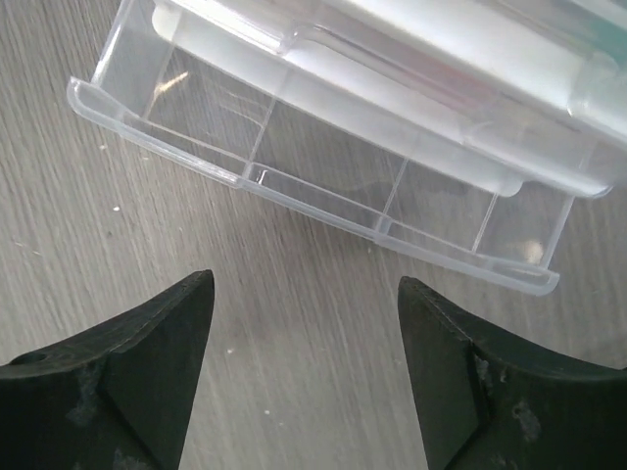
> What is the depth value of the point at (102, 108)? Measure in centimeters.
23
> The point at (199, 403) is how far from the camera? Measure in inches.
10
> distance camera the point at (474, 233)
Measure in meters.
0.26
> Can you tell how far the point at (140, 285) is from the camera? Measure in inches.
9
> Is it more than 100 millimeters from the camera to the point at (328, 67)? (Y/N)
Y
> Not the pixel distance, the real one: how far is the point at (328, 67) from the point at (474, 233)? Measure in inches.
6
